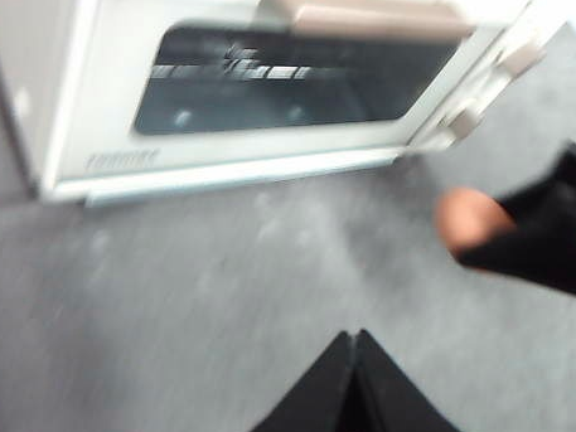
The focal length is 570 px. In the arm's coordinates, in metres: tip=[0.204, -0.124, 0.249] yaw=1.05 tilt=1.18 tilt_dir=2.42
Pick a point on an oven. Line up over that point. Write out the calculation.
Oven: pixel (82, 95)
Where the gripper would land: below the image
Error right in the image: about -0.097 m
Error up in the image: about 0.168 m
Image right, in the arm's axes = (cos(yaw), sin(yaw)) = (cos(1.05), sin(1.05)) = (0.498, 0.867)
Image up, in the arm's axes = (-sin(yaw), cos(yaw)) = (-0.867, 0.498)
Move = error right * image right + error up * image up = -0.097 * (0.498, 0.867) + 0.168 * (-0.867, 0.498) = (-0.194, 0.000) m
Target = tip + move = (0.204, -0.124) + (-0.194, 0.000) = (0.010, -0.124) m
Distance to move = sqrt((-0.194)^2 + 0.000^2) = 0.194 m
Lined up to begin with (within 0.02 m)? 0.194 >= 0.02, so no
